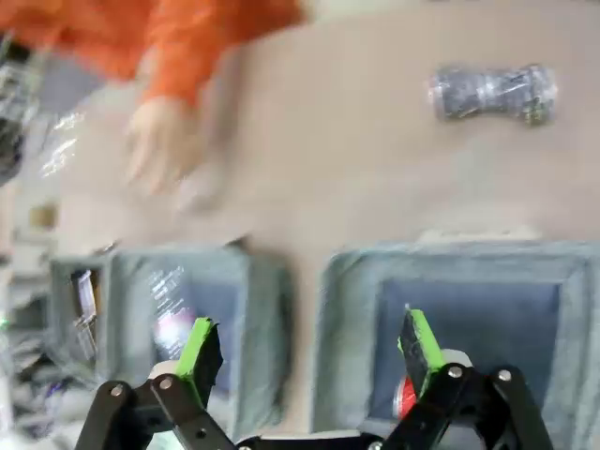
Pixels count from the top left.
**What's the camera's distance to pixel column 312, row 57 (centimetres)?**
43.0 centimetres

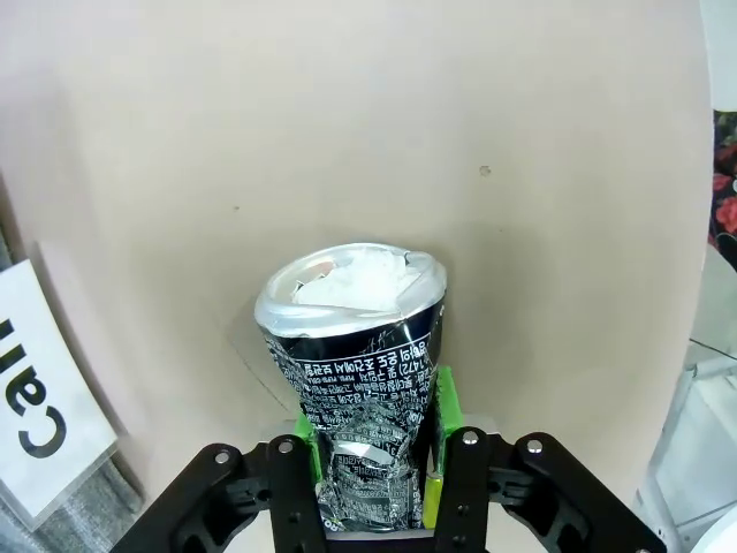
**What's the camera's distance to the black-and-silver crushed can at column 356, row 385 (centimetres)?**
10.4 centimetres

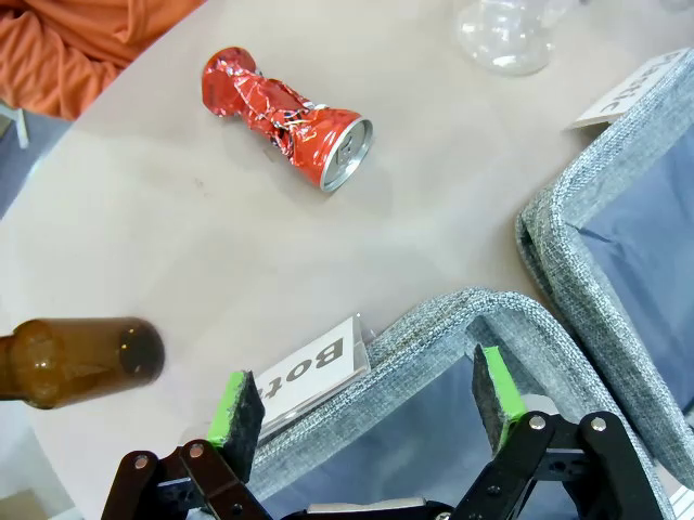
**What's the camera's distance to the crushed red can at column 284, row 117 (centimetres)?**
22.6 centimetres

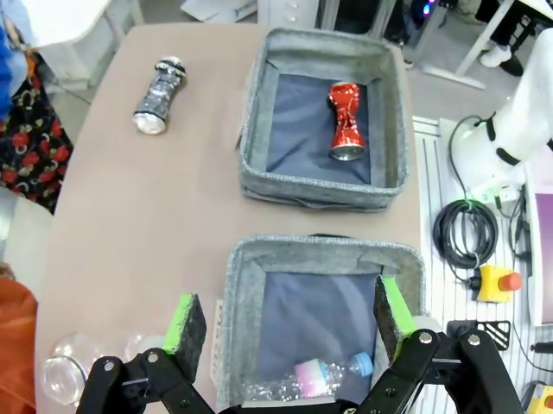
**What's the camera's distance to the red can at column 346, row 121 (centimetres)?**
44.1 centimetres

